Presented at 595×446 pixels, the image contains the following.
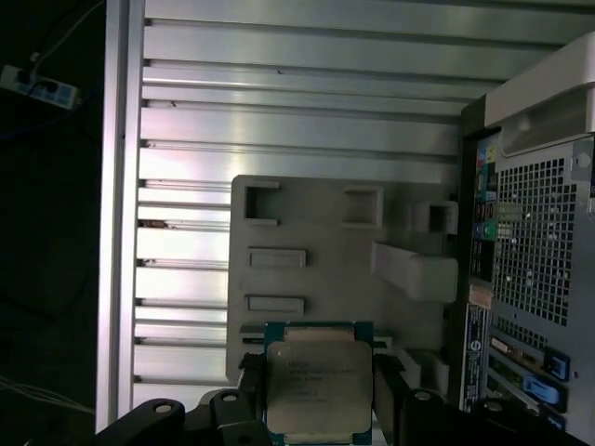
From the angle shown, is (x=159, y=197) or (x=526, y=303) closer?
(x=526, y=303)

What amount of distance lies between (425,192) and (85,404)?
4.316 feet

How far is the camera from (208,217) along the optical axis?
367 mm

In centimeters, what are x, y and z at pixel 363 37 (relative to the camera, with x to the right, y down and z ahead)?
(6.7, -19.0, 36.5)

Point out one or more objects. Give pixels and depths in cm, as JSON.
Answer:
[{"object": "cpu", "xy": [318, 386], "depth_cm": 14.2}]

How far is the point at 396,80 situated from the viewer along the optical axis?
367 mm

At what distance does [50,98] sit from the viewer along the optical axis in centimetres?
112.3

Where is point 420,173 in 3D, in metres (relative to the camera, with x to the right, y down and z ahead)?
(0.124, -0.055, 0.370)

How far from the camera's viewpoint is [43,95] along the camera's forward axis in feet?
3.676

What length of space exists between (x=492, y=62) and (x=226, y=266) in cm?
33.8

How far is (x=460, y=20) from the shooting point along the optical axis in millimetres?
365

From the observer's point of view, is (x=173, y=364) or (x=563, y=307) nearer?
(x=563, y=307)

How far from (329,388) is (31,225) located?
132.1 cm

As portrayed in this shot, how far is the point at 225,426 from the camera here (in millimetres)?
91

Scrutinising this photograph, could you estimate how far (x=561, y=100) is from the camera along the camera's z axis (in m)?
0.245

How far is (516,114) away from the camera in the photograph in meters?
0.276

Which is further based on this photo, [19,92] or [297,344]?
[19,92]

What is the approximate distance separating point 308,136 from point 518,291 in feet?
0.755
